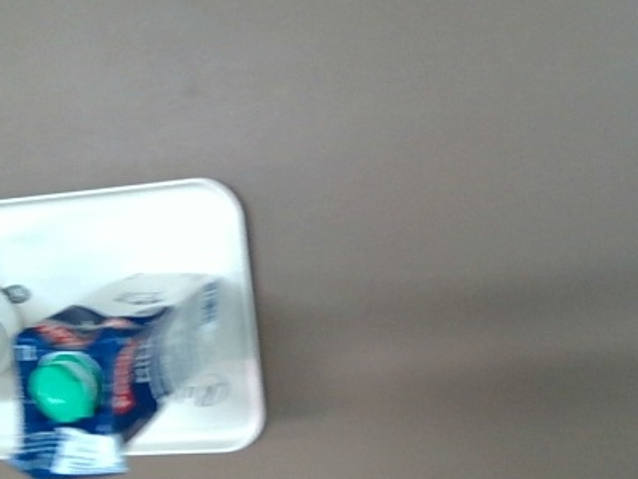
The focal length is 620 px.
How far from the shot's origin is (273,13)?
0.461m

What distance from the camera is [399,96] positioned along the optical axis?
461mm

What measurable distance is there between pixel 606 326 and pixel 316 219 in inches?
9.02

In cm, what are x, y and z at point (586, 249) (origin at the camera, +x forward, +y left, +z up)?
(46.2, -19.4, -0.8)

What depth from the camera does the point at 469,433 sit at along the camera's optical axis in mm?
483

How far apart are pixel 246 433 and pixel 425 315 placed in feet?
0.563

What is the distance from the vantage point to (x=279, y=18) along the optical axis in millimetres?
461

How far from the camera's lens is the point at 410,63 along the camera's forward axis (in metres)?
0.458

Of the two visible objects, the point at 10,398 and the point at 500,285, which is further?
the point at 10,398

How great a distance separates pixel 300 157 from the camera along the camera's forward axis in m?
0.470

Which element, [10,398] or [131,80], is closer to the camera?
[131,80]

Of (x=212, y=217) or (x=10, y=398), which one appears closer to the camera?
(x=212, y=217)

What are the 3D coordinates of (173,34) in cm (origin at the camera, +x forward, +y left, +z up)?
(46.8, 11.0, 15.4)

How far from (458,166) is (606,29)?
134 millimetres

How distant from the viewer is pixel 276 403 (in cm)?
49.2

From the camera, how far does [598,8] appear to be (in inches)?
17.53

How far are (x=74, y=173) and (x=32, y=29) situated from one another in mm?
114

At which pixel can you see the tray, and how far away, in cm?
(240, 372), 48.7 cm
